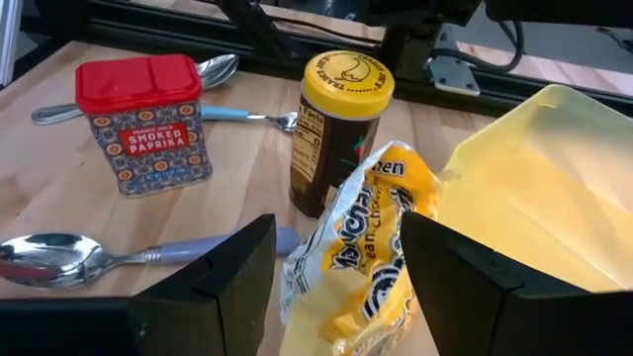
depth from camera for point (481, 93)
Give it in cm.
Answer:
34.8 cm.
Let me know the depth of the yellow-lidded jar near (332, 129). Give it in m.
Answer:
0.173 m.
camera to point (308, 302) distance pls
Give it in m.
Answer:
0.113 m.
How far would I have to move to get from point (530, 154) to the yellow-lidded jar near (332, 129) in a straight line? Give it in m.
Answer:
0.250 m.
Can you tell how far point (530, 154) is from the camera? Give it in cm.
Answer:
31.7 cm.
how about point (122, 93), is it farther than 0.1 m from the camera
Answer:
Yes.
